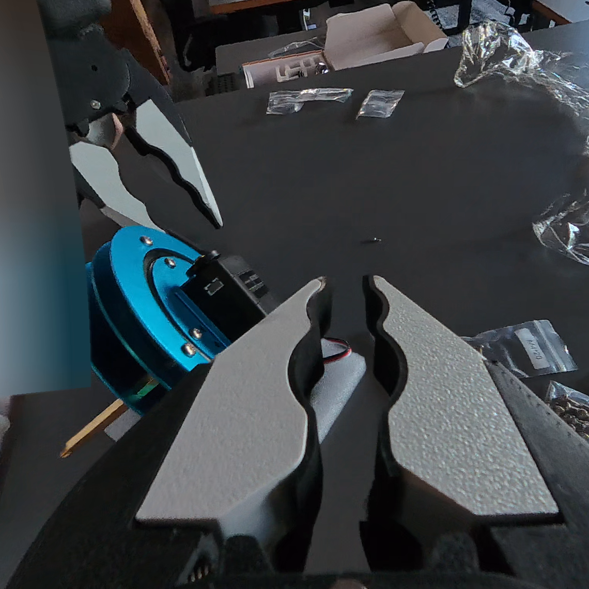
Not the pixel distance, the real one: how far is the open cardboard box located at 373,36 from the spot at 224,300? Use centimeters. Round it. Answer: approximately 158 cm
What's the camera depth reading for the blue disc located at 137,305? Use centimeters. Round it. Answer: approximately 18 cm
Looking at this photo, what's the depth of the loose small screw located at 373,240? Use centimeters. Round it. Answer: approximately 33 cm
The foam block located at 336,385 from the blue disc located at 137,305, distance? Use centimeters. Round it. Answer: approximately 12 cm
